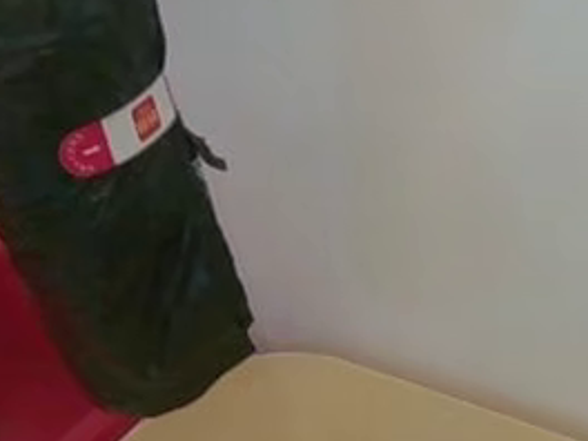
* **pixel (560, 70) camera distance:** 269 mm
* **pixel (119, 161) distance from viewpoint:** 169 mm
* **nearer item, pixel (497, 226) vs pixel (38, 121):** Pixel (38, 121)
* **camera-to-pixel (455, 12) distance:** 278 mm
